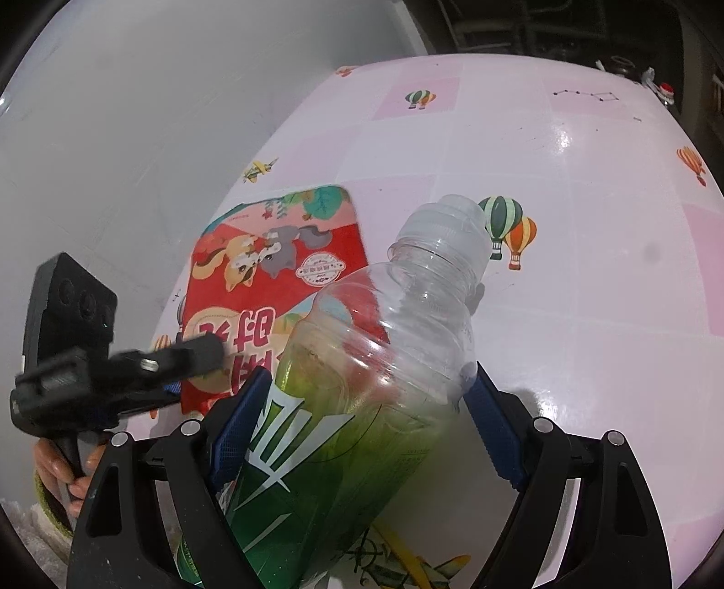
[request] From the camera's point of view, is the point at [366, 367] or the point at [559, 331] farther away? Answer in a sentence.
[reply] For the point at [559, 331] versus the point at [366, 367], the deeper object is the point at [559, 331].
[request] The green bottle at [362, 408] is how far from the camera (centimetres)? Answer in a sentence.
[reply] The green bottle at [362, 408] lies at roughly 7.1 cm from the camera.
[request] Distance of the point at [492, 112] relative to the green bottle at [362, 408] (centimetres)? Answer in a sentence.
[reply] From the green bottle at [362, 408] to the point at [492, 112] it is 26.8 cm.
